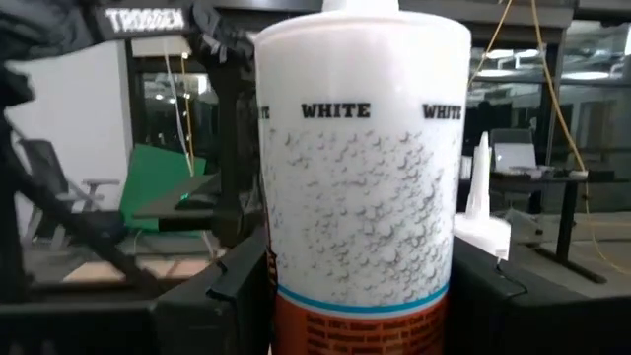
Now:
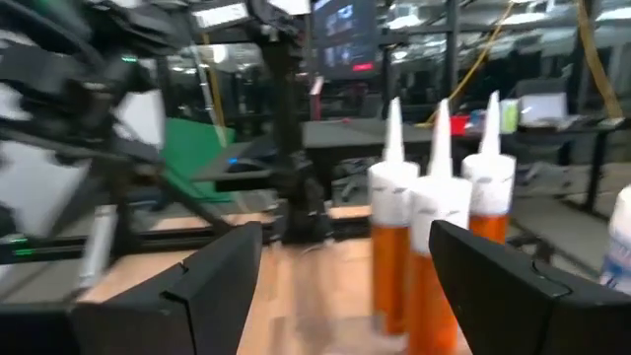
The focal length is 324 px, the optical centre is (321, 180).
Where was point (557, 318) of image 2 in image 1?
on the gripper
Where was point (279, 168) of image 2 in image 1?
[222, 210]
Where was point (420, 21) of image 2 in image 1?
hidden
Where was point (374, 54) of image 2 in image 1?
hidden
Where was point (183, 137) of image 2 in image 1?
[150, 165]
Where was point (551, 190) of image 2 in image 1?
[524, 238]
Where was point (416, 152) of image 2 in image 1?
hidden
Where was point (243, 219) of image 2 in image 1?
[179, 269]
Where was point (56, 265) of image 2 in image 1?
out of view
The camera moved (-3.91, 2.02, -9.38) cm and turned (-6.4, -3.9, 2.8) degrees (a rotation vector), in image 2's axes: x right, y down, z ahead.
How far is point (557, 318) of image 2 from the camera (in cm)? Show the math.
Same point in image 1: it moves with the camera, so can't triangulate
Depth by eye ≈ 5.8 cm
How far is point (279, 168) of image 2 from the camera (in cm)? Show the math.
Same point in image 1: (222, 210)
Lens distortion: small
With the camera's turn undone = (222, 210) rotated by (6.4, 3.9, -2.8) degrees = (247, 178)
Parallax in x = 247 - 279 = -32 px
Pixels from centre = 247 - 321 = -74 px
Depth = (focal length * move right - pixels from centre * move ahead) / parallax = (324 * (-3.91) - (-74) * (-9.38)) / (-32) = (-1266.84 - 694.12) / (-32) = -1960.96 / (-32) = 61.3 cm
